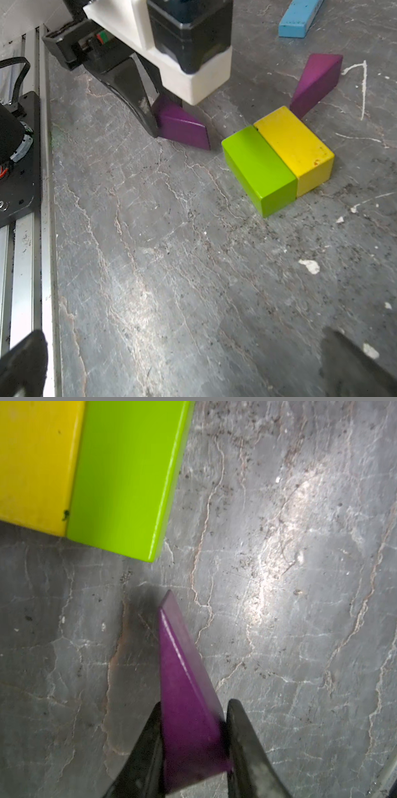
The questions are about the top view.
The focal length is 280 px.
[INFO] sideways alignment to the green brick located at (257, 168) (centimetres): 5 right
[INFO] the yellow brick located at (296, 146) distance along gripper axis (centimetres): 13
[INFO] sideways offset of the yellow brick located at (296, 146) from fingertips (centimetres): 8 right
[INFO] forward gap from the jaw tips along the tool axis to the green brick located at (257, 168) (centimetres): 12
